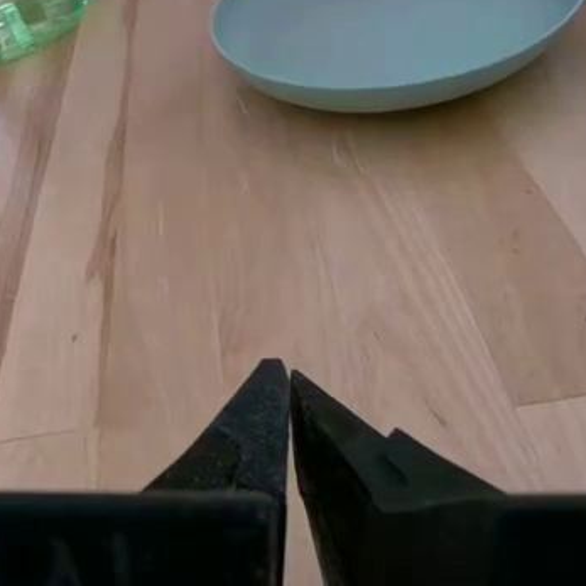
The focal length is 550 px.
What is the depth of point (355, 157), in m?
0.262
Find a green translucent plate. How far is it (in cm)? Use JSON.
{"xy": [7, 21], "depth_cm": 46.7}
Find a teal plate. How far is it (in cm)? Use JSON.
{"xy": [345, 44], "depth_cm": 31.9}
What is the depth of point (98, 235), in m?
0.266
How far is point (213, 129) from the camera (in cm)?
30.2
